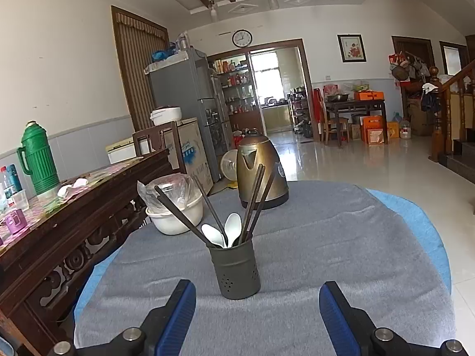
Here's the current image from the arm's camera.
- If objects were handed over in order from the top of the image to the bottom, which of the cup at 235,267 or the brass kettle at 256,150 would be handed over last?
- The cup.
- To set a cup at the far left of the pair in the image, next to which object should it go, the green jug at 38,165 or the brass kettle at 256,150?
- The green jug.
- With scissors working up from the picture's bottom, which of the green jug at 38,165 or the cup at 235,267 do they reach first?
- The cup.
- Counting the green jug at 38,165 and the cup at 235,267, how many lie further right in the image than the cup at 235,267: one or none?
- None.
